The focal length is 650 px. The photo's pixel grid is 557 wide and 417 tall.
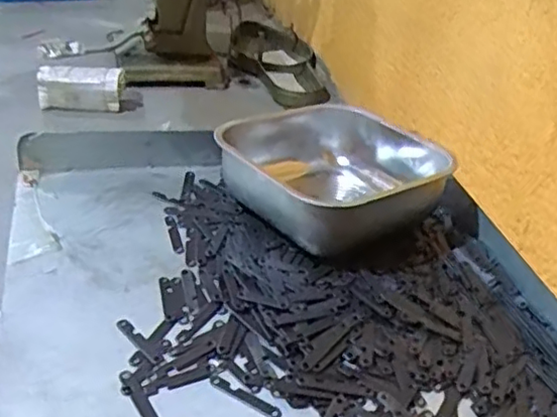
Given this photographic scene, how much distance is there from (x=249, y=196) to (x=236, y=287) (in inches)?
4.01

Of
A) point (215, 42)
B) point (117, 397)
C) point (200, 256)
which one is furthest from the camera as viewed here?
point (215, 42)

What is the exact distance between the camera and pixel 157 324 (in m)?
0.47

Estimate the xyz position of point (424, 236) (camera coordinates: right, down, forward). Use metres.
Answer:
(0.132, 0.025, 0.582)

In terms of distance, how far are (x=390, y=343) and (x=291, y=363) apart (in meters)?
0.07

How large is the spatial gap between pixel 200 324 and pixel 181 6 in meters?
2.25

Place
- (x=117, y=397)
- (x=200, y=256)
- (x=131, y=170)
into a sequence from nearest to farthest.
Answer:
1. (x=117, y=397)
2. (x=200, y=256)
3. (x=131, y=170)

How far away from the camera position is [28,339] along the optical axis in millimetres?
448

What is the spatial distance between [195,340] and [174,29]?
2243 mm

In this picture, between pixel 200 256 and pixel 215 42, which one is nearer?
pixel 200 256

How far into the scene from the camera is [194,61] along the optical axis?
270.1 cm

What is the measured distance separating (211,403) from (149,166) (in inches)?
11.53

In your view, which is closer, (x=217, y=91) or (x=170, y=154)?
(x=170, y=154)

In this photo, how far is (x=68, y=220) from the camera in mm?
560

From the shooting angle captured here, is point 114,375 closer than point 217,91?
Yes

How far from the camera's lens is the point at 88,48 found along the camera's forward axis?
248.6 cm

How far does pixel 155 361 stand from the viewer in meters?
0.44

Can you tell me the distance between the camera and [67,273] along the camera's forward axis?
0.51 m

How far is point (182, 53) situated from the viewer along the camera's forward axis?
8.749 ft

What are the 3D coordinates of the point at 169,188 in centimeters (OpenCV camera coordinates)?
(-10.2, -1.9, 62.0)

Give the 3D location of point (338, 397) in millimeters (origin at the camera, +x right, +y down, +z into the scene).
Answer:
(39, 122, 426)

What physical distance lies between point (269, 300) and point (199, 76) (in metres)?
2.32

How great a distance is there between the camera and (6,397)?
0.41 metres
